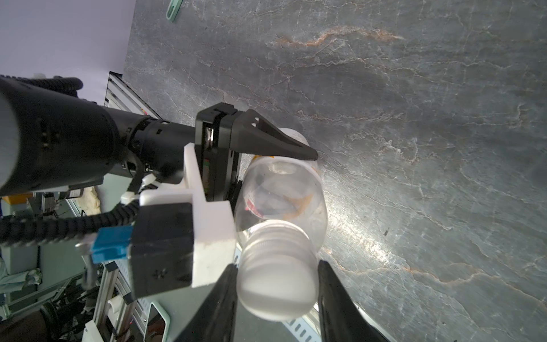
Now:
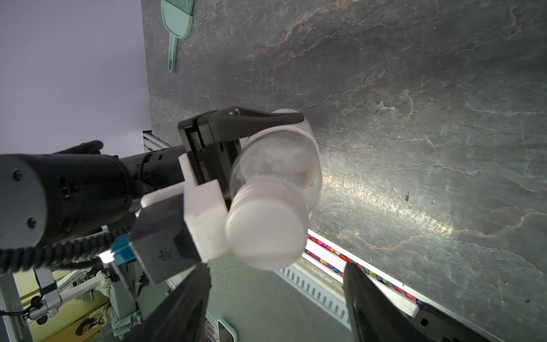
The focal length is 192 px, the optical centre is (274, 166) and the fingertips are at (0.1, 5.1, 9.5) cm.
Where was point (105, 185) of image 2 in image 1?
[90, 142]
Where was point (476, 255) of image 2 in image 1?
[428, 296]
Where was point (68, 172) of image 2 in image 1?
[51, 116]
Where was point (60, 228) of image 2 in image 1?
[27, 181]
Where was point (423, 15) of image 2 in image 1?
[450, 78]
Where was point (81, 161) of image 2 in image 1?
[67, 105]
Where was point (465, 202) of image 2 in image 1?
[433, 250]
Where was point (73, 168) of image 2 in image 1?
[57, 112]
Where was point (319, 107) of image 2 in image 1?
[329, 123]
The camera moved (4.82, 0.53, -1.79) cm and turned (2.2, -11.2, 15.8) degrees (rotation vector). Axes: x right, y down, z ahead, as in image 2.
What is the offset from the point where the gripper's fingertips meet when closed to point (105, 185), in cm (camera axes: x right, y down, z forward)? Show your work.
Match in image 1: (90, 142)
Lens distortion: small
With the camera's turn undone = (90, 142) rotated by (-2.2, 11.2, -15.8) degrees = (152, 191)
Parallax in x = 152 - 105 = 47 px
Pixels from centre = 152 - 274 = -122 px
Depth = (focal length * move right - pixels from centre * move ahead) / parallax = (192 * 4.82 - (-122) * (-1.79)) / 47 = (925.44 - 218.38) / 47 = 707.06 / 47 = 15.0 cm
Right of the camera = (x - centre x) * depth / focal length = (105 - 274) * 15.0 / 192 = -13.2 cm
Down from the camera = (y - centre y) * depth / focal length = (185 - 166) * 15.0 / 192 = 1.5 cm
Offset = (right, down, depth) - fingertips = (-13.2, 1.5, 15.0) - (0.1, 5.1, 9.5) = (-13.3, -3.6, 5.5) cm
Is that point where the fingertips would close? no
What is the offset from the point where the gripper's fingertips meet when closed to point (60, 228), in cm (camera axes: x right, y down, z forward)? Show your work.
Match in image 1: (27, 181)
Lens distortion: small
With the camera's turn undone = (27, 181) rotated by (-2.2, 11.2, -15.8) degrees = (117, 235)
Parallax in x = 117 - 60 = 57 px
Pixels from centre = 117 - 274 = -157 px
Depth = (focal length * move right - pixels from centre * move ahead) / parallax = (192 * 4.82 - (-157) * (-1.79)) / 57 = (925.44 - 281.03) / 57 = 644.41 / 57 = 11.3 cm
Right of the camera ~ -12.7 cm
Down from the camera ~ 3.4 cm
Offset = (right, down, depth) - fingertips = (-12.7, 3.4, 11.3) - (0.1, 5.1, 9.5) = (-12.8, -1.7, 1.8) cm
Is that point where the fingertips would close? no
